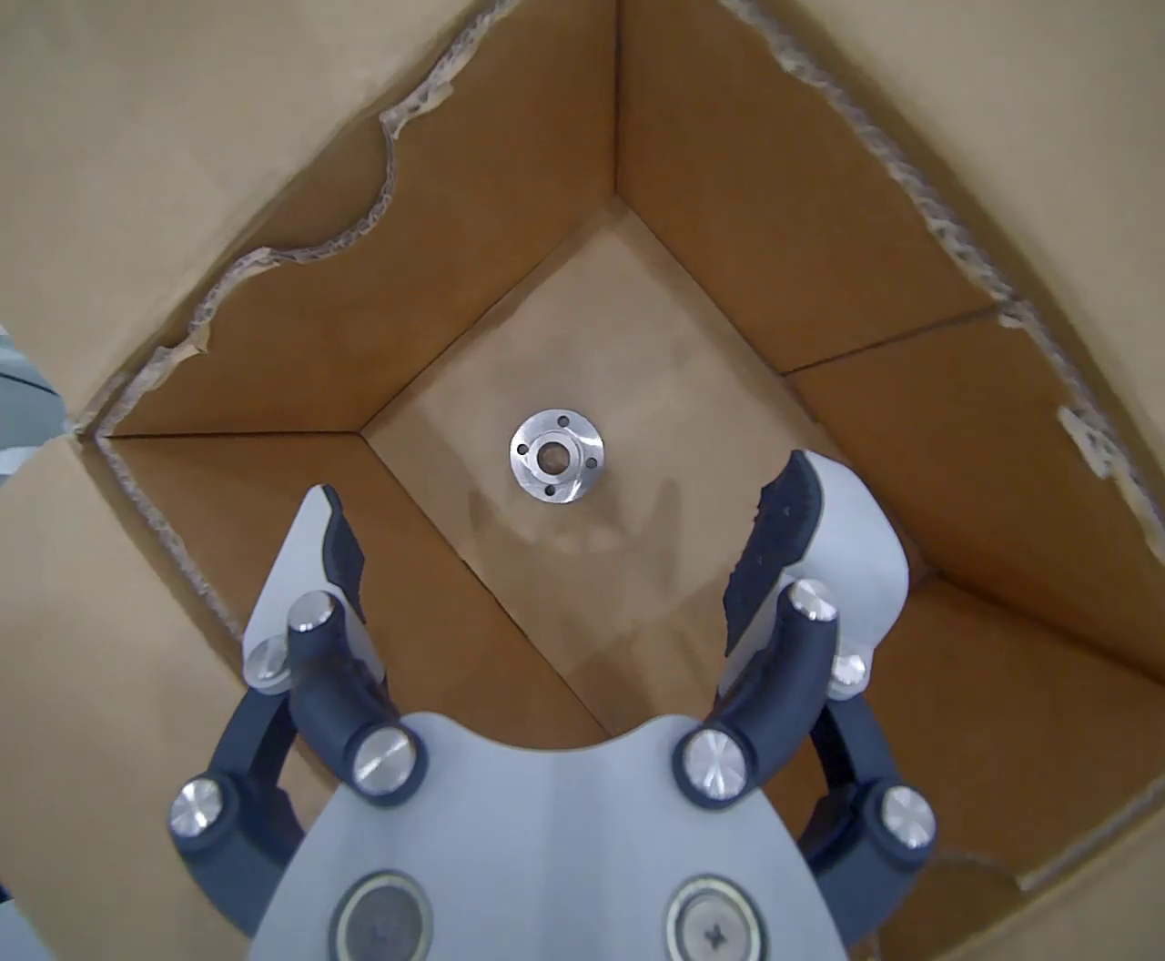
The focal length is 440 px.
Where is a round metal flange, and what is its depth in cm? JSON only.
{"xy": [556, 451], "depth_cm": 26.3}
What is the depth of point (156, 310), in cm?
12.4
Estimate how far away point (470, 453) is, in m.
0.272
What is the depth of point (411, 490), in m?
0.280
